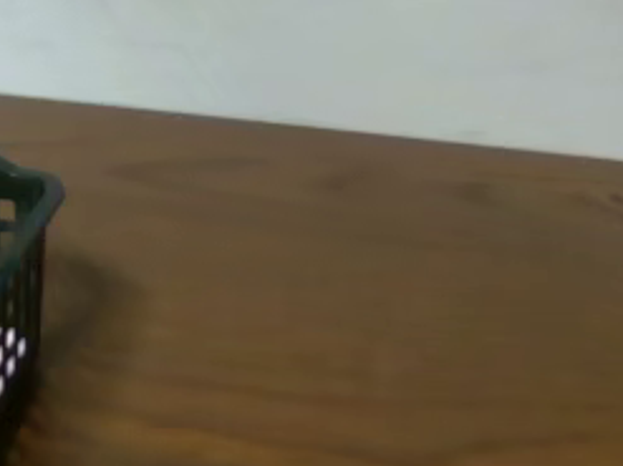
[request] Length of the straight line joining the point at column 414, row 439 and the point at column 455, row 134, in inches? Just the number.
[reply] 12.3
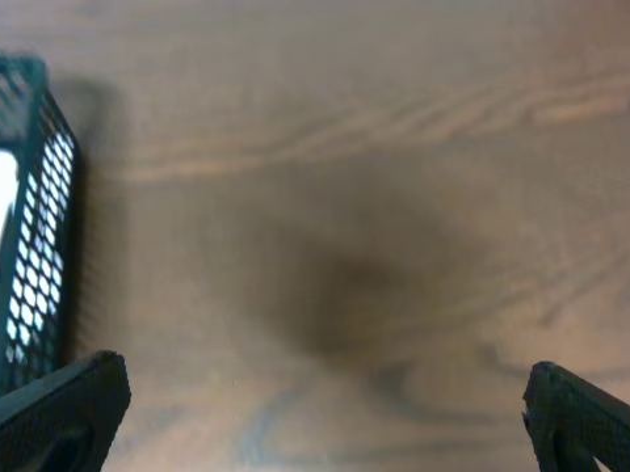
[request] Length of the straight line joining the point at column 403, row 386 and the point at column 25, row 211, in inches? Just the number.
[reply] 10.5
